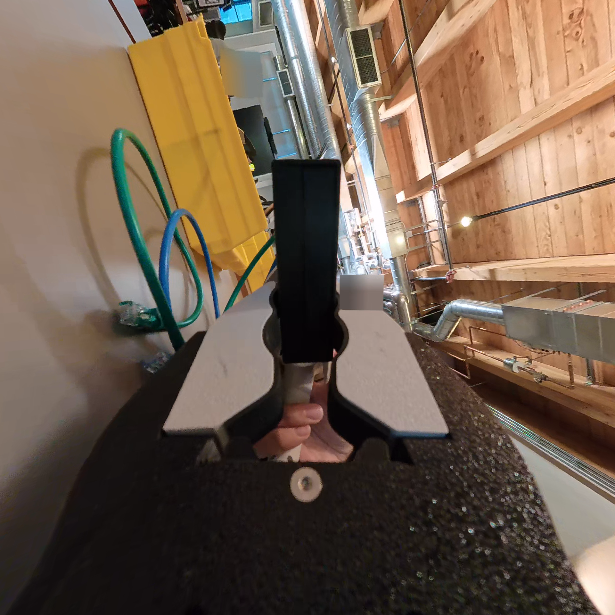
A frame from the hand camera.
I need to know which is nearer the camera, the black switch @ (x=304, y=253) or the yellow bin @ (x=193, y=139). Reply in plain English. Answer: The closer one is the black switch.
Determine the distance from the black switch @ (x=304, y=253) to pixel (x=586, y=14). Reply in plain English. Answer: It comes to 329.8 centimetres.
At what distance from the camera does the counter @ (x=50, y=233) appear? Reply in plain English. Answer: Somewhere near 11.4 centimetres.
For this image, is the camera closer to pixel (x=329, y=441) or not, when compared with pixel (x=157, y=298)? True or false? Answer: False.
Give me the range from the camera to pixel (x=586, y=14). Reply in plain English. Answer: 181.0 centimetres or so.
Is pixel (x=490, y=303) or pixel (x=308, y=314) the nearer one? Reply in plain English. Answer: The closer one is pixel (x=308, y=314).
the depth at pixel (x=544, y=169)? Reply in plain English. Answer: About 235.7 centimetres.
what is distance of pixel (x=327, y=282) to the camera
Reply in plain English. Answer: I'd estimate 10.7 centimetres.
